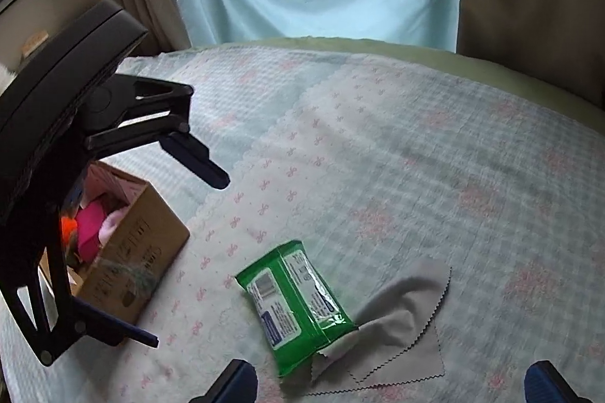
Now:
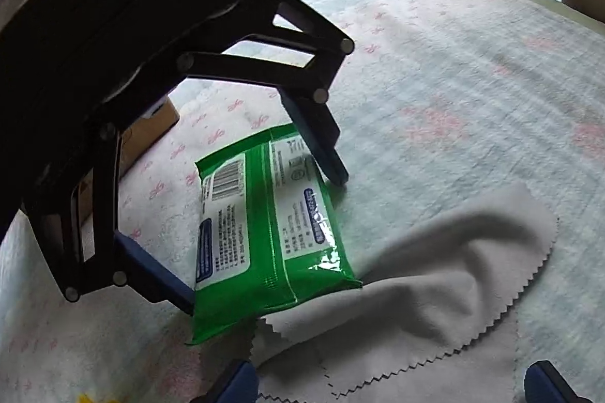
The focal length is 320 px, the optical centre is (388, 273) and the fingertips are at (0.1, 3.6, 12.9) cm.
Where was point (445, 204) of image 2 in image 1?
[388, 276]
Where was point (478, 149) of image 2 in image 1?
[400, 237]
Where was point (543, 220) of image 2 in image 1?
[441, 272]
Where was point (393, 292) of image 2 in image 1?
[373, 327]
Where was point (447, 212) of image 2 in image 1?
[390, 281]
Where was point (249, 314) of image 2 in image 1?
[309, 353]
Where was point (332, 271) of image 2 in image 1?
[342, 323]
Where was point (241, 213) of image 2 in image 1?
[284, 304]
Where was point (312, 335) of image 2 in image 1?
[341, 356]
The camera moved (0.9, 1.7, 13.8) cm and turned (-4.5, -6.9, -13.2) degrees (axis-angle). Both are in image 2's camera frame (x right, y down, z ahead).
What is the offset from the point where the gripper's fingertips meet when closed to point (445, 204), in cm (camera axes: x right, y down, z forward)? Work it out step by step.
In image 1: (388, 276)
Lens distortion: too large to triangulate
Depth by eye ≈ 14.9 cm
Right of the camera = (x - centre x) × depth / focal length = (445 - 388) × 14.9 / 320 = 2.7 cm
Down from the camera = (y - centre y) × depth / focal length = (204 - 273) × 14.9 / 320 = -3.2 cm
Offset = (right, down, depth) - fingertips = (2.7, -3.2, 14.9) - (0.1, 3.6, 12.9) = (2.6, -6.8, 2.0) cm
Between the fingers? no
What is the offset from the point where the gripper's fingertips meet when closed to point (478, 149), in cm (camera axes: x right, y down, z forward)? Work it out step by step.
In image 1: (400, 237)
Lens distortion: too large to triangulate
Depth by eye ≈ 16.3 cm
Right of the camera ≈ 5.0 cm
Down from the camera ≈ -6.9 cm
Offset = (right, down, depth) - fingertips = (5.0, -6.9, 16.3) - (0.1, 3.6, 12.9) = (4.9, -10.5, 3.4) cm
Between the fingers? no
